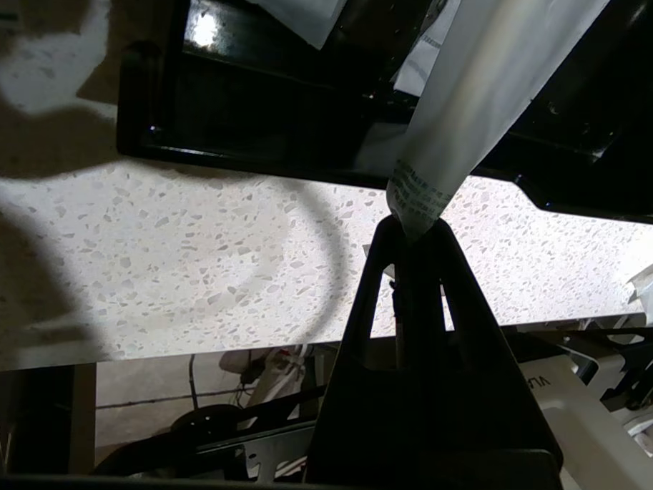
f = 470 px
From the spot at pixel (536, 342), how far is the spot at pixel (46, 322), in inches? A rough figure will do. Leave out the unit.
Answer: 20
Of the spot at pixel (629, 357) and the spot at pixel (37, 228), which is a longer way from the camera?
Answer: spot at pixel (629, 357)
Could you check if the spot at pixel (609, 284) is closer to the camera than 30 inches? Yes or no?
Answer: Yes
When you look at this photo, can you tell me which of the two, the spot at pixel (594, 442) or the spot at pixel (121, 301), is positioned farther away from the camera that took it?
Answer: spot at pixel (594, 442)
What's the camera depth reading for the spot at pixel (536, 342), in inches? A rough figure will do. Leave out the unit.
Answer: 21
